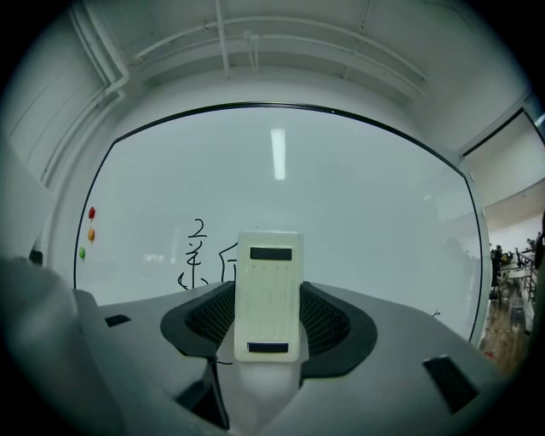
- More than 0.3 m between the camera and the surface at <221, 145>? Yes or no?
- No.
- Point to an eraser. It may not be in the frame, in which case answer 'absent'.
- <270, 290>
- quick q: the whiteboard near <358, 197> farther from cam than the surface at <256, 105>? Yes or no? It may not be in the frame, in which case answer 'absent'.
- No.
